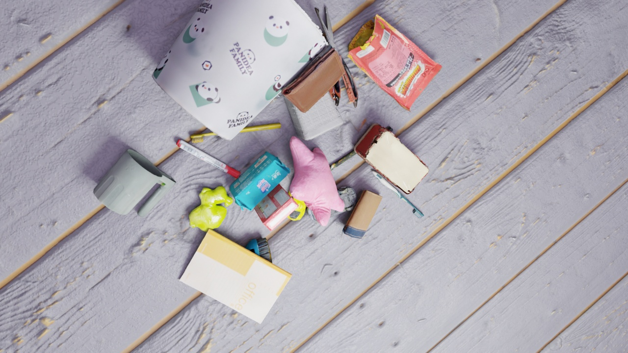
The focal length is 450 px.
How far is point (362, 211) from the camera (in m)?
1.032
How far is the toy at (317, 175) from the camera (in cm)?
93.7
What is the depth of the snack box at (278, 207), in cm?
93.3
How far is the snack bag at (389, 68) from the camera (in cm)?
99.1
